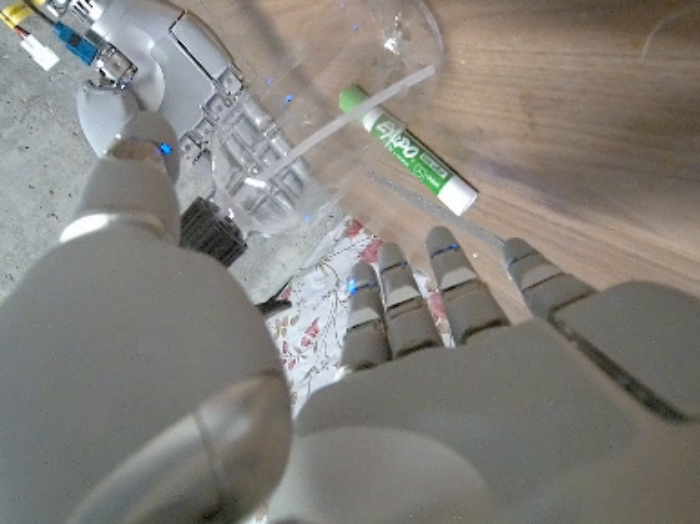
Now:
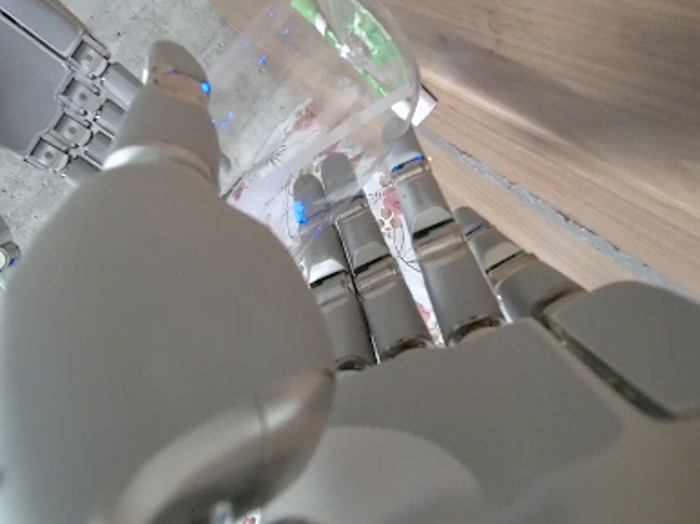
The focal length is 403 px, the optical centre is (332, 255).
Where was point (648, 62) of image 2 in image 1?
[686, 121]
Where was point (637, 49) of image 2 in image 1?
[672, 110]
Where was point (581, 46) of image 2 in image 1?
[614, 115]
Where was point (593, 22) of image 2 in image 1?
[623, 91]
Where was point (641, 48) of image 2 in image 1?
[675, 108]
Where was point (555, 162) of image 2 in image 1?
[605, 242]
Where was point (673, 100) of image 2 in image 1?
out of view
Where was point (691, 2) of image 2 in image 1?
out of view
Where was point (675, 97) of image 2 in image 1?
out of view
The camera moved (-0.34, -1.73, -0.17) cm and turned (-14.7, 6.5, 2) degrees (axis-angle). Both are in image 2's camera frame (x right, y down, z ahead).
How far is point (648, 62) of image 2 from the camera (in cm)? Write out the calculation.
Same point in image 1: (686, 121)
Lens distortion: small, but non-square pixels can throw off triangulation
Estimated depth ≈ 11.3 cm
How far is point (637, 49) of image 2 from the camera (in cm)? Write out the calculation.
Same point in image 1: (672, 110)
Lens distortion: small, but non-square pixels can throw off triangulation
Estimated depth ≈ 11.3 cm
